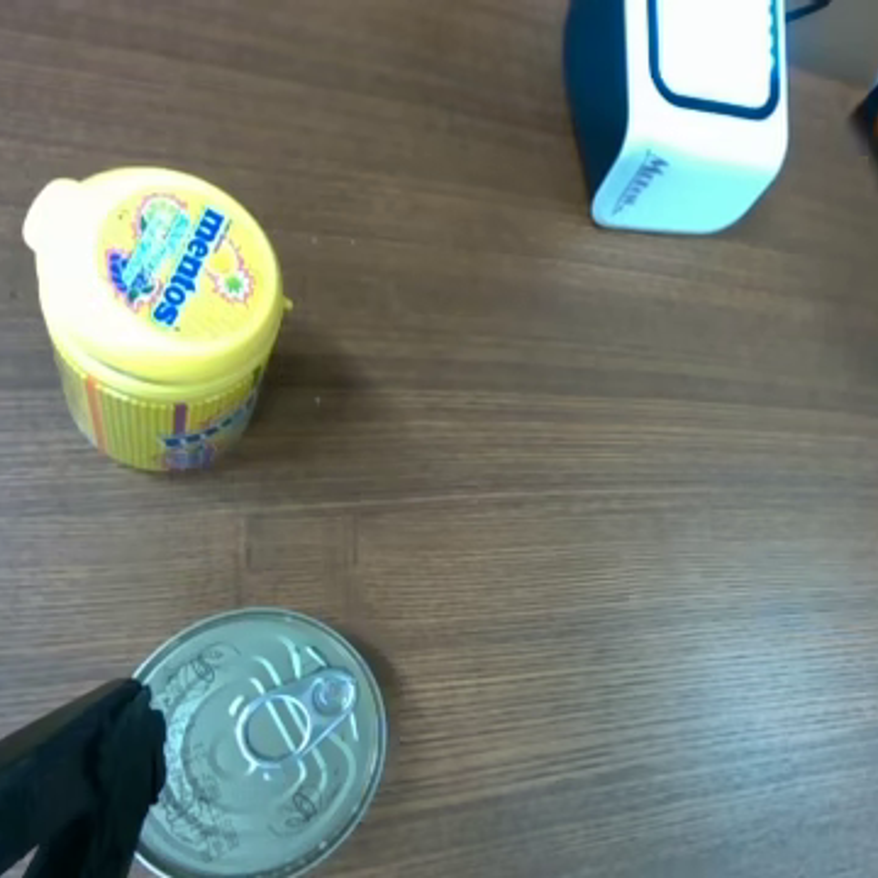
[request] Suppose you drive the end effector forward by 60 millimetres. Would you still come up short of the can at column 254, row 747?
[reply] yes
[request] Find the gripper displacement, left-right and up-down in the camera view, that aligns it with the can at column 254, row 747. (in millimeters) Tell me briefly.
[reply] You'd go 85 millimetres to the left and 104 millimetres down.
